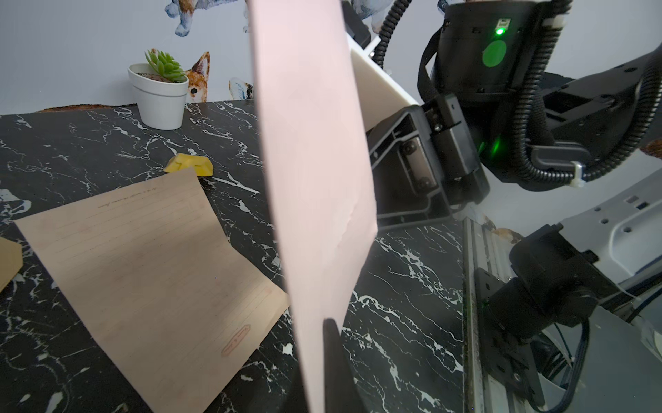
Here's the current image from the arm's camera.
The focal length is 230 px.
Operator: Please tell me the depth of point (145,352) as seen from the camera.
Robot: 19.2 cm or so.
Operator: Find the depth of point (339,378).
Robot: Roughly 6.4 cm.
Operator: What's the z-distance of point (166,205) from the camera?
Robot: 24.4 cm or so.
